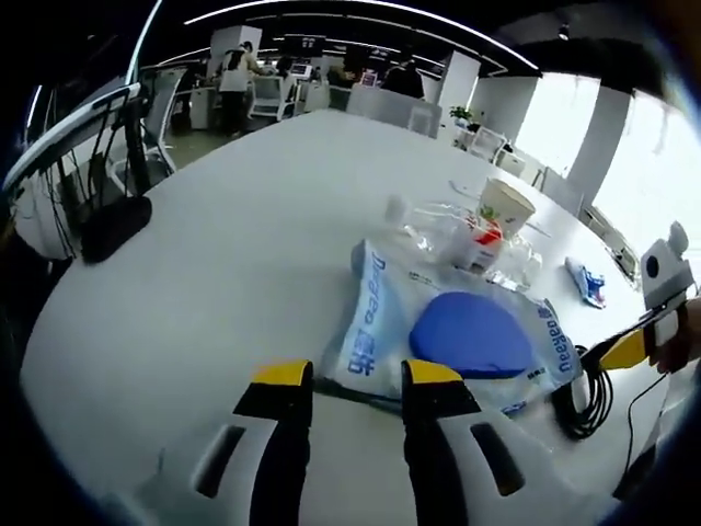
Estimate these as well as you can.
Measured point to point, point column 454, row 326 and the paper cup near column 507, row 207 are 15.5 centimetres apart.
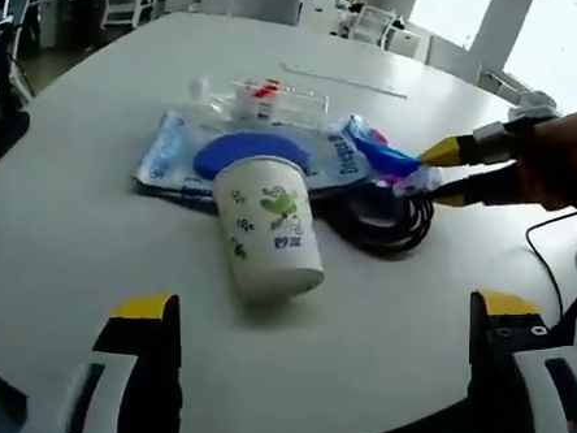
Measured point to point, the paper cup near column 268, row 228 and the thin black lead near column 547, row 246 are 43.0 centimetres apart.
